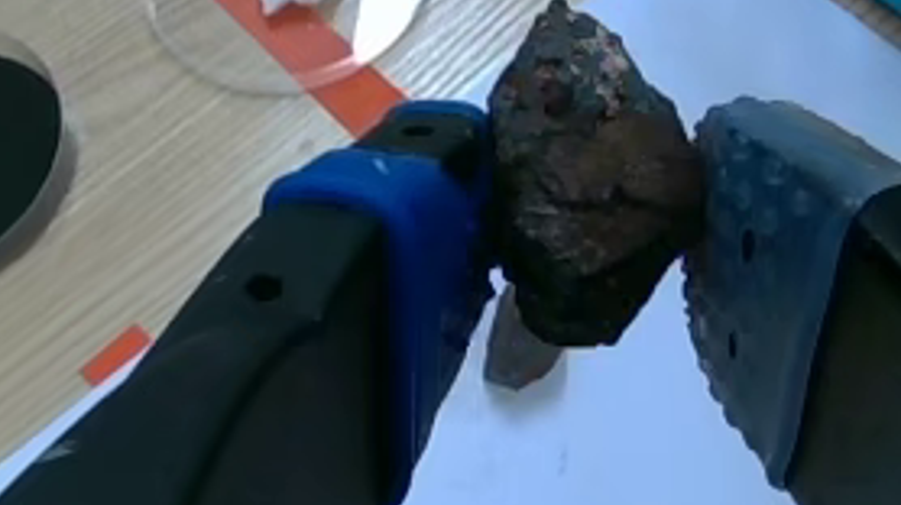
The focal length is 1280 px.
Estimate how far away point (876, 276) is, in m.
0.111
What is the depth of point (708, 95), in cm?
37.2
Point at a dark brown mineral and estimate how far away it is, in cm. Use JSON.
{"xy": [588, 212], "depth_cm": 14.2}
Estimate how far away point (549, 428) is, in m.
0.324
